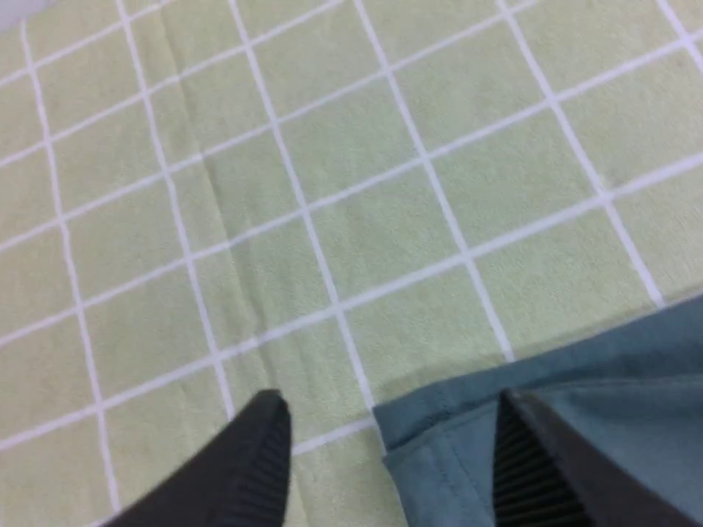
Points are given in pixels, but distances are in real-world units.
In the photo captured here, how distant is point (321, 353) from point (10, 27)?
226 millimetres

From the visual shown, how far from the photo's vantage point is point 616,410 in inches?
7.27

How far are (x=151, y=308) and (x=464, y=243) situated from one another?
118 millimetres

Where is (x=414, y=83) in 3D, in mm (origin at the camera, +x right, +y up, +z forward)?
(23, 67, 245)

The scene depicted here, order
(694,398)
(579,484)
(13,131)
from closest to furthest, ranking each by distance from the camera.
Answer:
(579,484) < (694,398) < (13,131)

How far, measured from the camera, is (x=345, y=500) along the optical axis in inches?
8.14

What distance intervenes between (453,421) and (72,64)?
23.0 cm

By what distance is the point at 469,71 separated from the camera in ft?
0.79

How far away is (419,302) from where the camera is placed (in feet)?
0.72

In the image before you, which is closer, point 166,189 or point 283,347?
point 283,347

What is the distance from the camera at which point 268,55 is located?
0.883ft

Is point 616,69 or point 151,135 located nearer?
point 616,69

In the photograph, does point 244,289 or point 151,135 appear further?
point 151,135

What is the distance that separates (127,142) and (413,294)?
140 millimetres

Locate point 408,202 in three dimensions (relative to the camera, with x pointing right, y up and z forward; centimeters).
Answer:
(2.0, 2.1, 23.1)

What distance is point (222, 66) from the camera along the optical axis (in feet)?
0.90

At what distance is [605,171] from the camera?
0.21 meters

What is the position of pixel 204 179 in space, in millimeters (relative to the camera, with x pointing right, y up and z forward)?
(-57, 33, 260)

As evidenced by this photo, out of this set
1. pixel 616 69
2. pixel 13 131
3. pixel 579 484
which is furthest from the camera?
pixel 13 131

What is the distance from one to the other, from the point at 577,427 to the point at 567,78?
118 mm

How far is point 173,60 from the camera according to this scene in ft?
0.93

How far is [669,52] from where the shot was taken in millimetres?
219

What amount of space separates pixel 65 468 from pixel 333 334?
108 mm
